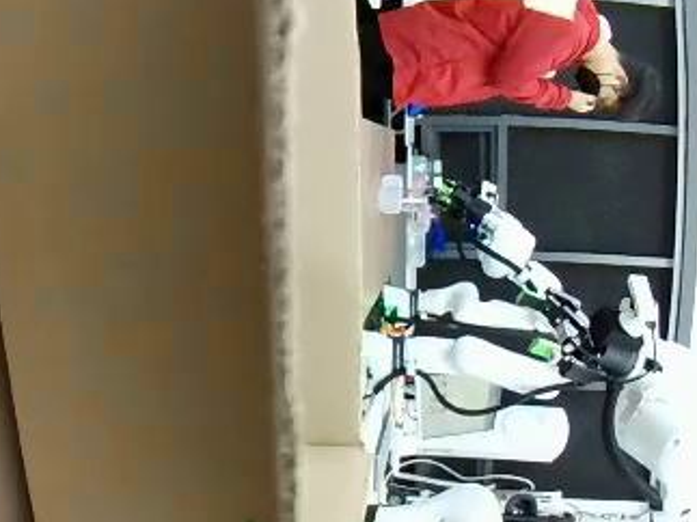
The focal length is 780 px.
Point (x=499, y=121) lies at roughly 16.6 ft from the camera.
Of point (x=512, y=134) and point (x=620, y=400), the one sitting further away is point (x=512, y=134).
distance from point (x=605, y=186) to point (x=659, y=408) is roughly 13.9 ft
